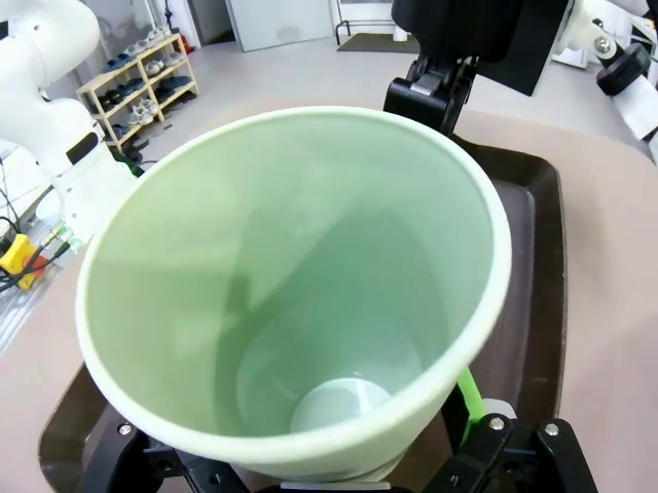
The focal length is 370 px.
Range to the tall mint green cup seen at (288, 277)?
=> 141 millimeters.
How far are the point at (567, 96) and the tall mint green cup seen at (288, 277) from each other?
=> 2847 millimeters.
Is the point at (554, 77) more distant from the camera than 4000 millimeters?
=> No.
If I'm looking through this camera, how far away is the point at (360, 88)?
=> 2477 millimeters.
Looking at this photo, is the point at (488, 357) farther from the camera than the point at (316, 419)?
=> Yes.
